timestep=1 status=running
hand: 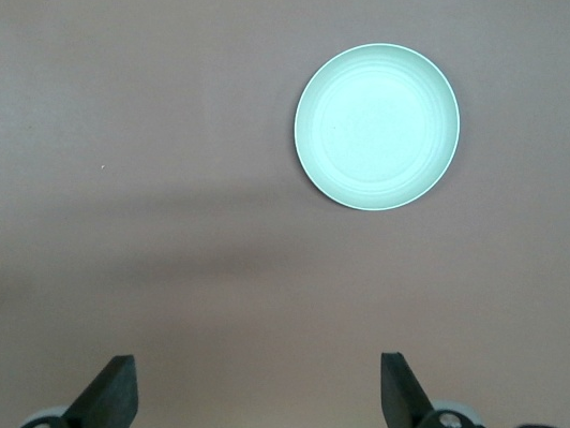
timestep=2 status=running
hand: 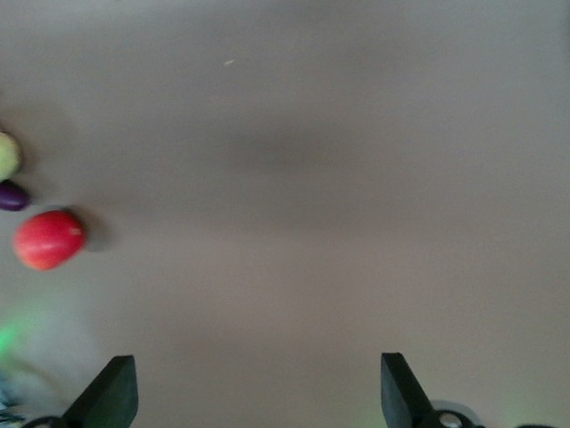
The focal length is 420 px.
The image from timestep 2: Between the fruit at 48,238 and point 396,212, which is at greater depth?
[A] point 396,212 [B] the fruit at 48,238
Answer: B
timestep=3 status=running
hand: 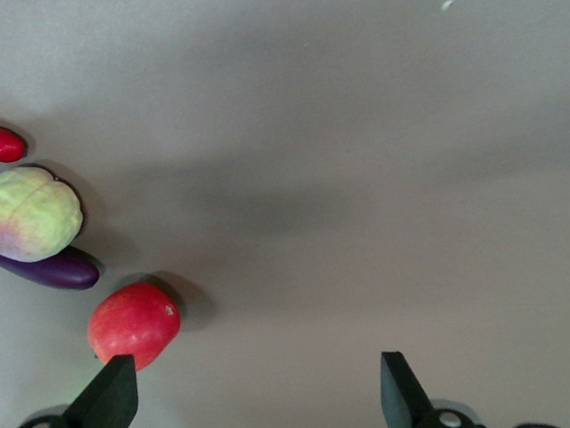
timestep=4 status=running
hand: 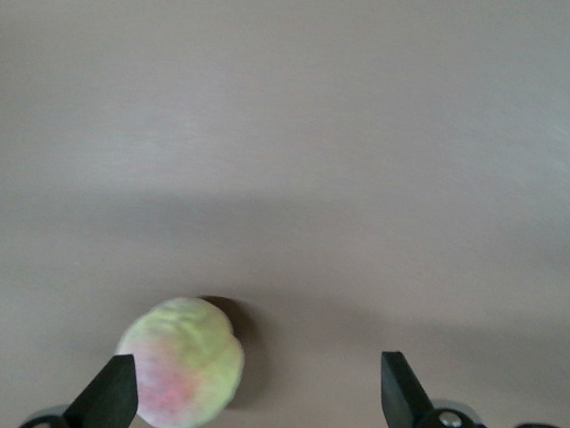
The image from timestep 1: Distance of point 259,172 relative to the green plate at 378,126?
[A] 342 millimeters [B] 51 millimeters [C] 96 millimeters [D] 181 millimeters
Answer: D
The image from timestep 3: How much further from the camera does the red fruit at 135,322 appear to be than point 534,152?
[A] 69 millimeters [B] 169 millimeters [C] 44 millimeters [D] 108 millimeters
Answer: D
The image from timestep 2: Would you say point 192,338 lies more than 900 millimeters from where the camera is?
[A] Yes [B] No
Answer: B
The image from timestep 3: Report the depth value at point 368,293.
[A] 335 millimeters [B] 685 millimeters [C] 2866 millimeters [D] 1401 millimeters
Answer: A
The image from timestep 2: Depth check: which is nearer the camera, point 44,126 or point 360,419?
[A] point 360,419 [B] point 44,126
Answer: B
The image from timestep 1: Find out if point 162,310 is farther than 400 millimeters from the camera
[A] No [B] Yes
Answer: B
